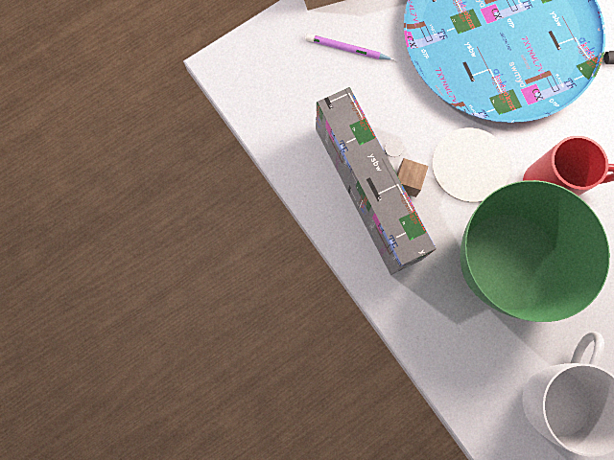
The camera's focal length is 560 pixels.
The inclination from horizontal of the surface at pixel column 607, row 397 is 85 deg.
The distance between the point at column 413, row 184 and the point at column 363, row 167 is 0.085 m.
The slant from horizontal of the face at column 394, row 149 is 0 deg.
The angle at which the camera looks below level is 78 deg.
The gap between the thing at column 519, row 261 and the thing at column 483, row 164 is 0.022 m.
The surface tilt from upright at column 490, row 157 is 90 deg.
